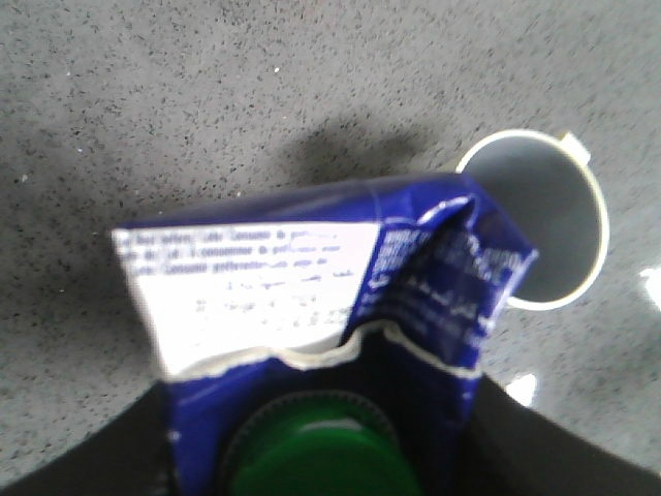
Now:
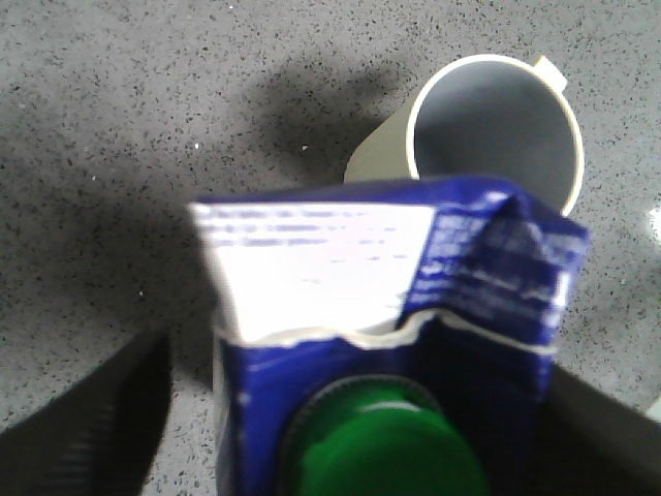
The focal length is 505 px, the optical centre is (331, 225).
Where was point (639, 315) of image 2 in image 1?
[651, 377]
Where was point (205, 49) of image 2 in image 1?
[251, 106]
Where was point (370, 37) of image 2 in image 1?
[401, 103]
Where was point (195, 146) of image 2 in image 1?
[237, 194]
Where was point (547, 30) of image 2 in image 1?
[563, 105]
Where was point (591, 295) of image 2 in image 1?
[606, 355]
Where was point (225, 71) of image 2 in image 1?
[268, 127]
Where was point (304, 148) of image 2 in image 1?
hidden
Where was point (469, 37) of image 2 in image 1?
[491, 107]
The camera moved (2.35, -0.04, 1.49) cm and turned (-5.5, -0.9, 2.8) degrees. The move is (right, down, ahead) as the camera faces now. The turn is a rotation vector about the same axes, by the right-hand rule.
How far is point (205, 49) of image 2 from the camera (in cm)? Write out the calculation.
In image 1: (251, 106)
Lens distortion: small
With the camera's turn undone = (251, 106) rotated by (5.5, 0.9, -2.8) degrees = (250, 58)
Shift in x = 250 - 205 = 45 px
Pixels from centre = 250 - 331 = -81 px
Depth = (focal length × move right - pixels from centre × move ahead) / shift = (505 × 2.35 - (-81) × 1.49) / 45 = (1186.75 - (-120.69)) / 45 = 1307.44 / 45 = 29.1 cm
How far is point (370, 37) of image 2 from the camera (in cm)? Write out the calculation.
In image 1: (401, 103)
Lens distortion: small
With the camera's turn undone = (401, 103) rotated by (5.5, 0.9, -2.8) degrees = (404, 46)
Shift in x = 404 - 370 = 34 px
Pixels from centre = 404 - 331 = 73 px
Depth = (focal length × move right - pixels from centre × move ahead) / shift = (505 × 2.35 - 73 × 1.49) / 34 = (1186.75 - 108.77) / 34 = 1077.98 / 34 = 31.7 cm
